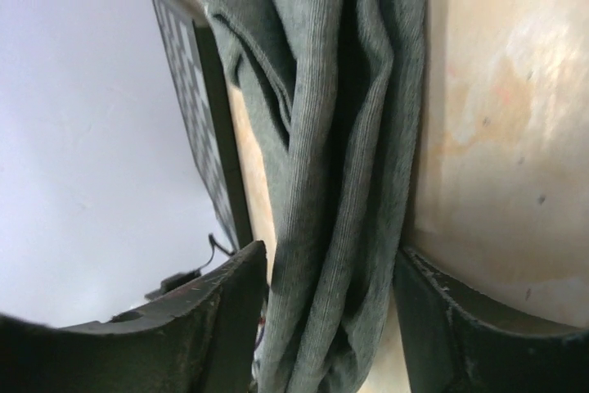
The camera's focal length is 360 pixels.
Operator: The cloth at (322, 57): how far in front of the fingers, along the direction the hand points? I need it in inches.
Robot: 0.9 inches.
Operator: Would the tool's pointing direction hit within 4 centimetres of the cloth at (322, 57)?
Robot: Nope.
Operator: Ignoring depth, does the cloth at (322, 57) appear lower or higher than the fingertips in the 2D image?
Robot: Higher.
